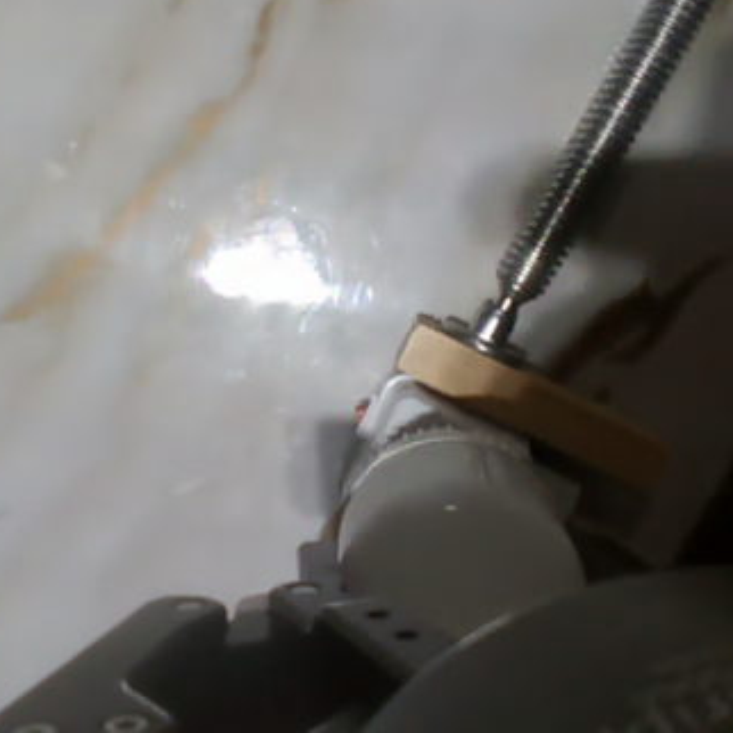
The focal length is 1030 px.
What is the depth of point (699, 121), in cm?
29.6
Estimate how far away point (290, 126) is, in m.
0.309
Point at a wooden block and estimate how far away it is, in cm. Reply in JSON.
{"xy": [495, 390], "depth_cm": 28.3}
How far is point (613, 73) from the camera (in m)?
0.291
